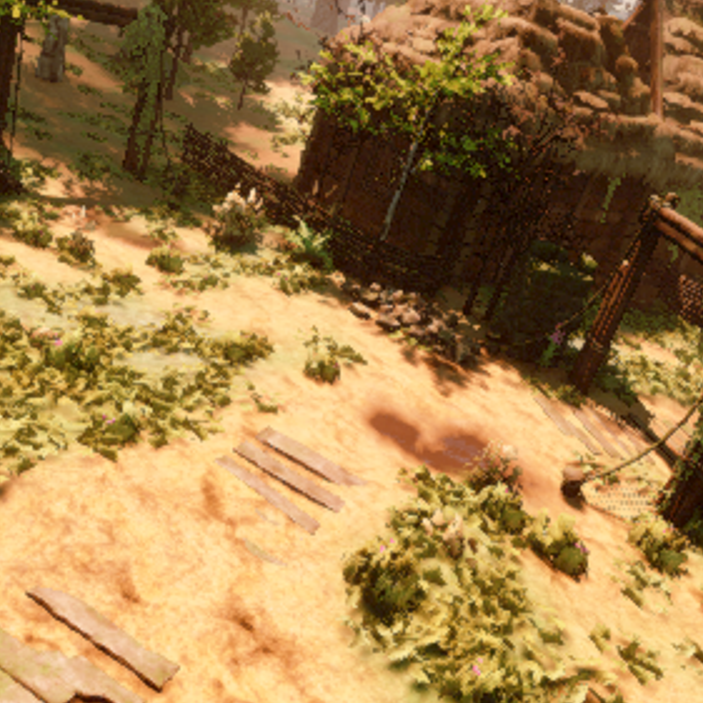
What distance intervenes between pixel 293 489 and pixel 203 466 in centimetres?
105

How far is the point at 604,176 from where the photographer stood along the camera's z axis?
19303 millimetres

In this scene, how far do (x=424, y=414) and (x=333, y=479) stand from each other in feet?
9.18

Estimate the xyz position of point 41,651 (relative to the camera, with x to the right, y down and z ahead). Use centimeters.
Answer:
(-244, 232, 644)

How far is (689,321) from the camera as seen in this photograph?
20393 mm

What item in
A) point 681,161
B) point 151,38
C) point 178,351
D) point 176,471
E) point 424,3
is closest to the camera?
point 176,471

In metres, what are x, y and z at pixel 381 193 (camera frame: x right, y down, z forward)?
(0.71, -3.95, 19.50)

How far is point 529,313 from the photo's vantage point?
14835mm

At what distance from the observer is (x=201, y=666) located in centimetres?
682

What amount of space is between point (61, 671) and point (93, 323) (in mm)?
5479

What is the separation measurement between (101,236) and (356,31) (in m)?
9.15

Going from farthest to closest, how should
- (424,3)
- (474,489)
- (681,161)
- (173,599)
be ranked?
(681,161), (424,3), (474,489), (173,599)

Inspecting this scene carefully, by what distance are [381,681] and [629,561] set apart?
14.4ft

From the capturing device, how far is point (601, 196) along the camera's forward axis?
19643 mm

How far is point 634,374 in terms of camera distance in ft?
51.2

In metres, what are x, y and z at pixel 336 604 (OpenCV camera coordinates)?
(-0.16, 2.37, 7.90)

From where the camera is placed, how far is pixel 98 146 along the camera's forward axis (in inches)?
752

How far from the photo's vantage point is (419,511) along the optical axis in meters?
9.27

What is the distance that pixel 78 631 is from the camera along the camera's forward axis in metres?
6.72

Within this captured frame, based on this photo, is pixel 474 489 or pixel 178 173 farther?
pixel 178 173

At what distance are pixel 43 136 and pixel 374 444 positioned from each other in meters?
11.9

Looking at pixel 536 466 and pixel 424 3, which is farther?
pixel 424 3

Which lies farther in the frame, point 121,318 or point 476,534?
point 121,318
